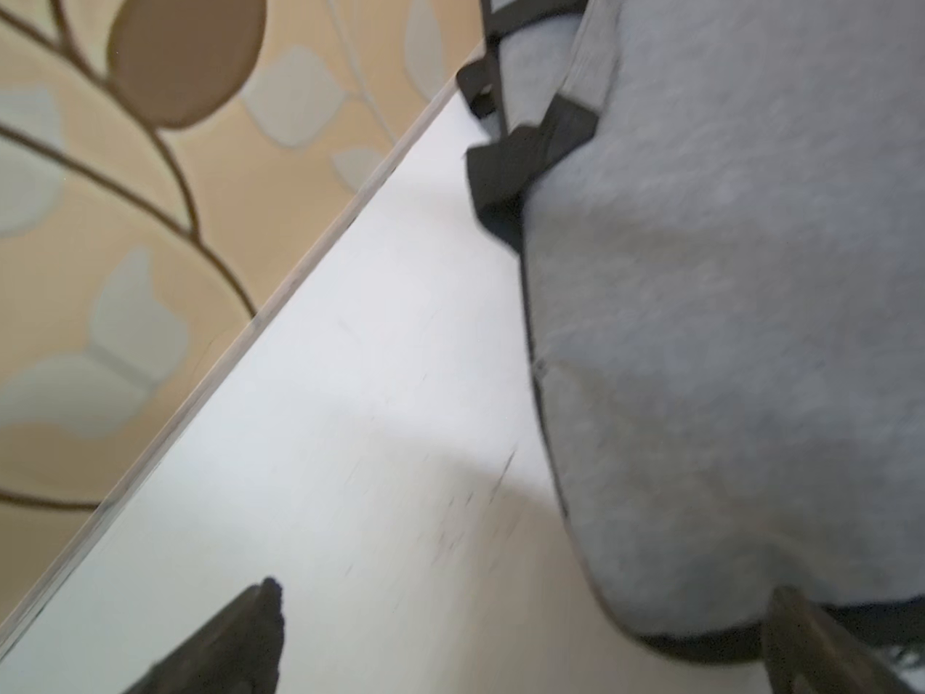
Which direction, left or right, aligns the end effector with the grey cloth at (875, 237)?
Right.
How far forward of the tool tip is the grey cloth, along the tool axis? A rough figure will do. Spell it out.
Seventy-two millimetres.
